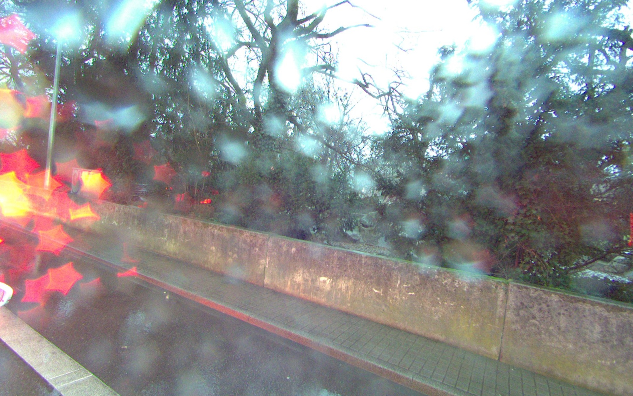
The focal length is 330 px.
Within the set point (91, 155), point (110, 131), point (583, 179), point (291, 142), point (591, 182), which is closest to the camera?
point (583, 179)

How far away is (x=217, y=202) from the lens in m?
7.44

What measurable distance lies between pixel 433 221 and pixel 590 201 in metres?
2.25

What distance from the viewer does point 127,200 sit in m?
9.65

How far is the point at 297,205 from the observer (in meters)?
6.07

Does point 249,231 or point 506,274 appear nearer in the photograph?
point 506,274

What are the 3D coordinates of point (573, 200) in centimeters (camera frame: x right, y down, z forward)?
(414, -9, 528)

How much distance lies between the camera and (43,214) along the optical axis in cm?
934

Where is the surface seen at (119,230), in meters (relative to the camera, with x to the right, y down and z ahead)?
(-4.44, 0.51, 7.29)

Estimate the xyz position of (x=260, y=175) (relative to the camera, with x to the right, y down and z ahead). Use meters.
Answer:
(-1.16, -0.61, 6.52)

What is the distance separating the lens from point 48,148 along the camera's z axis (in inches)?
508

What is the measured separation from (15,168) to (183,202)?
12707 millimetres

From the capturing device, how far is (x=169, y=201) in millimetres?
8249

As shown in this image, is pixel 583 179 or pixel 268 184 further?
pixel 268 184

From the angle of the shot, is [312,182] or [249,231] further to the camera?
[249,231]

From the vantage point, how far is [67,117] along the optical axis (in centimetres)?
1109

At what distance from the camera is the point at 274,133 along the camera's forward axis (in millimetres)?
7810

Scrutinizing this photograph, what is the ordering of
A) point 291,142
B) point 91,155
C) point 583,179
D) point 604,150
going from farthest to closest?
point 291,142 → point 91,155 → point 604,150 → point 583,179

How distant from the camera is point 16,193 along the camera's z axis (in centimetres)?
1049

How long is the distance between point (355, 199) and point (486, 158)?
2.39 meters

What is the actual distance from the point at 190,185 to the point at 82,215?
2792 millimetres

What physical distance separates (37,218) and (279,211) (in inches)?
322

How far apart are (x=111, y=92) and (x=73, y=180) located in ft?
21.6
